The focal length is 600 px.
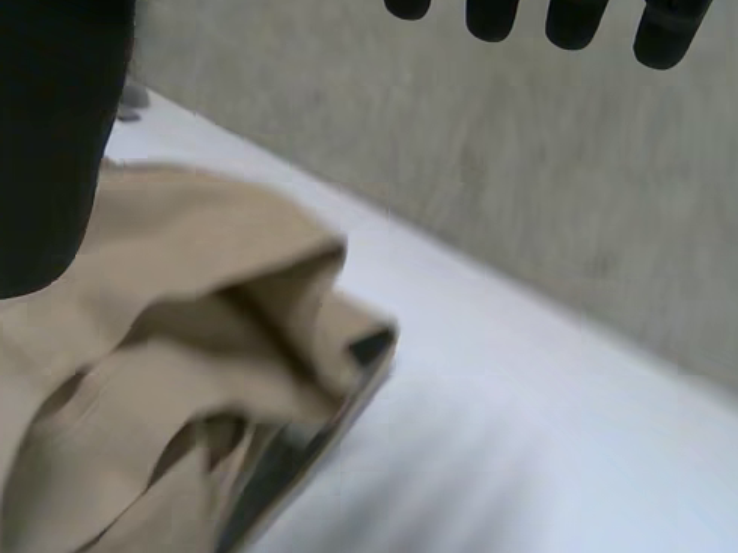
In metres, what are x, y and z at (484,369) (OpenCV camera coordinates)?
(0.094, 0.076, 0.486)

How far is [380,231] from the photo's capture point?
0.70 meters

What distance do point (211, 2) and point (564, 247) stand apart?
0.60 meters

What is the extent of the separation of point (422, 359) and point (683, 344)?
0.33 m

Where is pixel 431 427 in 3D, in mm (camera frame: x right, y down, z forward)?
(41, 98, 390)

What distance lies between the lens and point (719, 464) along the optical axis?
0.48 meters

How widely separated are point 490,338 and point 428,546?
265mm

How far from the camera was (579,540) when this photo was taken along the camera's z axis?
33.9 cm

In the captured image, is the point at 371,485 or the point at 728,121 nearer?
the point at 371,485

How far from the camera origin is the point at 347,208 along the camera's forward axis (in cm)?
73.7

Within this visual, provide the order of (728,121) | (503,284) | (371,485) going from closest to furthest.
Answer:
(371,485)
(728,121)
(503,284)

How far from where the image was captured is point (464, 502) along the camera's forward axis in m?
0.34

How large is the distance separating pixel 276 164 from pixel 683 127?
19.39 inches

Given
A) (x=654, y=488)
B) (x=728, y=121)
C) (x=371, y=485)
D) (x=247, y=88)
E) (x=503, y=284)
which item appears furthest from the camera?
(x=247, y=88)

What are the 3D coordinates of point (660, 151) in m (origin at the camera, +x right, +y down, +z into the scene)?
(0.297, -0.127, 0.590)

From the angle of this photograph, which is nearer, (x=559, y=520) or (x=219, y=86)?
(x=559, y=520)

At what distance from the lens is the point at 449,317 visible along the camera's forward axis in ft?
1.81

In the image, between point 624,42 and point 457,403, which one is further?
point 624,42

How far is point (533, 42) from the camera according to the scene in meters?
0.63

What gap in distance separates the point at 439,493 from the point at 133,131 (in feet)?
1.89

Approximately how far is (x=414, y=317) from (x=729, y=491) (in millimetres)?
277

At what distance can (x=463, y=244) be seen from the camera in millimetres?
721

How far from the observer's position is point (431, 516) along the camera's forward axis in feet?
1.05
